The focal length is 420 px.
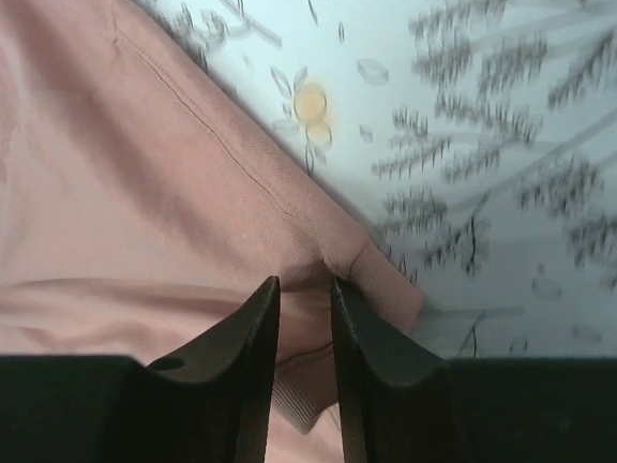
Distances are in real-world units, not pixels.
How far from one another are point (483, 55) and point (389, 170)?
1.57 inches

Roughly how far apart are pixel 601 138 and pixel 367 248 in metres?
0.07

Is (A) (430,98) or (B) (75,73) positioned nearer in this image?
(A) (430,98)

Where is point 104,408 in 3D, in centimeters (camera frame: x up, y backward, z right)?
(-1.4, -3.3, -1.6)

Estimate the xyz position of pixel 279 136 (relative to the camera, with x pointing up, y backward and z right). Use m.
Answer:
(0.033, -0.147, -0.010)

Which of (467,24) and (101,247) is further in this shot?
(101,247)

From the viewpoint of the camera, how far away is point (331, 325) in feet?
0.49

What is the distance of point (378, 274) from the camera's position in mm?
138

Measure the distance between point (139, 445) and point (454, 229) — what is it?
0.338 ft

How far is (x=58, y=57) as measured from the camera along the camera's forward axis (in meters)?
0.18

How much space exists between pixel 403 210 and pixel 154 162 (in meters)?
0.10

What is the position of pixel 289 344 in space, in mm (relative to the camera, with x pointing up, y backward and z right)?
(-42, -155, -7)

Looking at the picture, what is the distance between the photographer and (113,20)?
0.16m

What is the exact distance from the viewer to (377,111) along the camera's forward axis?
0.406 feet

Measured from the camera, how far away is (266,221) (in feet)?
0.50

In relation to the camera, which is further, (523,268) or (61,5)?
(61,5)

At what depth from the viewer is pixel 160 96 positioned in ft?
0.53

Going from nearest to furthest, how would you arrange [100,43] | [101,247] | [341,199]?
[341,199] < [100,43] < [101,247]

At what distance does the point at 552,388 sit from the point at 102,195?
0.19m

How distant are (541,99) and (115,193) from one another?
0.16 meters

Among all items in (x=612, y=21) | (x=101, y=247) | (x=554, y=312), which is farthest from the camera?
(x=101, y=247)

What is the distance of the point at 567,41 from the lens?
3.66 inches

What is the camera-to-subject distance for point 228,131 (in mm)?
149
